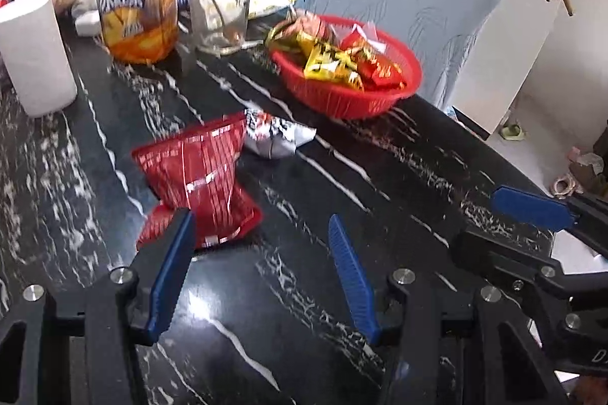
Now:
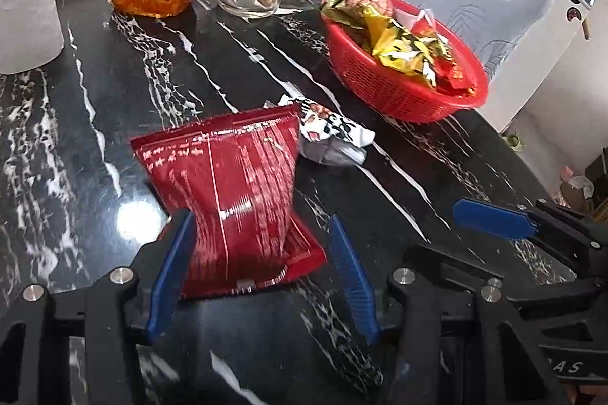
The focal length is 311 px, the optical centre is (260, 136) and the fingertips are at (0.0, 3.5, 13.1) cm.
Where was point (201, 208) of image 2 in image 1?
[176, 187]
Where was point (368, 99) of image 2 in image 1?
[313, 105]
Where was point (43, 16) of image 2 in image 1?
[60, 71]
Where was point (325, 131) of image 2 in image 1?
[269, 132]
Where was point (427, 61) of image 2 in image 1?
[350, 68]
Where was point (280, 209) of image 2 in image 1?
[224, 181]
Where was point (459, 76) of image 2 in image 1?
[386, 75]
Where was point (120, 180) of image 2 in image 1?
[127, 181]
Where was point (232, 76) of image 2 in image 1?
[207, 102]
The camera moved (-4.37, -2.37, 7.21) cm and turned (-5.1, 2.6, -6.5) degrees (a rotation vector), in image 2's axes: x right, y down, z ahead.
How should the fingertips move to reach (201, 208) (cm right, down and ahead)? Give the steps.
Match in image 1: (176, 187)
Lens distortion: small
Corrected for the turn = (176, 187) rotated by (5.1, -2.6, 6.5) degrees = (158, 149)
Disparity in y = 149 - 208 = -59 px
Pixels from centre = 149 - 136 = 13 px
Depth = (focal length * move down - pixels from centre * move ahead) / disparity = (311 * (-2.37) - 13 * 7.21) / (-59) = (-737.07 - 93.73) / (-59) = -830.8 / (-59) = 14.1 cm
Right of the camera = (x - centre x) * depth / focal length = (201 - 260) * 14.1 / 311 = -2.7 cm
Down from the camera = (y - centre y) * depth / focal length = (208 - 136) * 14.1 / 311 = 3.3 cm
Offset = (right, down, depth) - fingertips = (-2.7, 3.3, 14.1) - (0.0, 3.5, 13.1) = (-2.7, -0.2, 1.0) cm
Would closing now pinch that exact spot? maybe
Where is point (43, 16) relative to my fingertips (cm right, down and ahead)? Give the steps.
Match in image 1: (60, 71)
Lens distortion: too large to triangulate
Depth by eye ~ 20.3 cm
Right of the camera ~ -18.4 cm
Down from the camera ~ -10.2 cm
Offset = (right, down, depth) - fingertips = (-18.4, -10.2, 20.3) - (0.0, 3.5, 13.1) = (-18.4, -13.7, 7.2) cm
Would closing now pinch that exact spot? no
